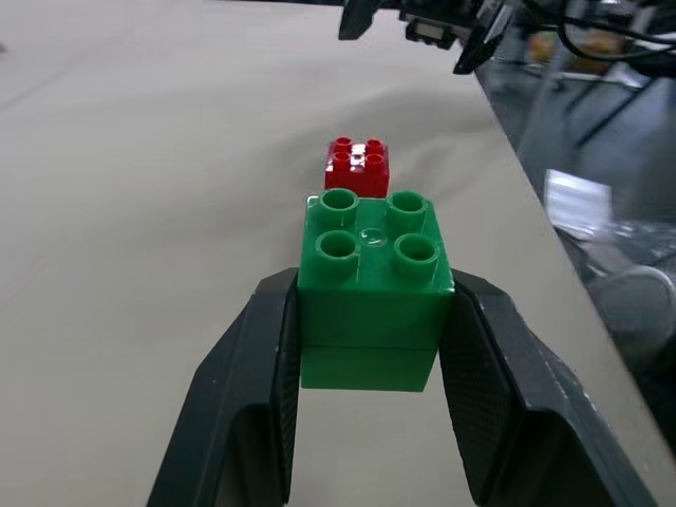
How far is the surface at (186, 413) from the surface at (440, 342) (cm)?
5.4 centimetres.
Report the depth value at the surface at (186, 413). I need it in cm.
6.1 centimetres.
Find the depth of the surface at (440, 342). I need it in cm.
9.0 centimetres.
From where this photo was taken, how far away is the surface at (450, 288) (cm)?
8.3 centimetres.
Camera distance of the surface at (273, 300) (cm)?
7.9 centimetres.
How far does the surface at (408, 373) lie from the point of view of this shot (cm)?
9.8 centimetres.
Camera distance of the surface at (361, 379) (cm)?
9.9 centimetres.
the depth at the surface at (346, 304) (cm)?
8.4 centimetres.
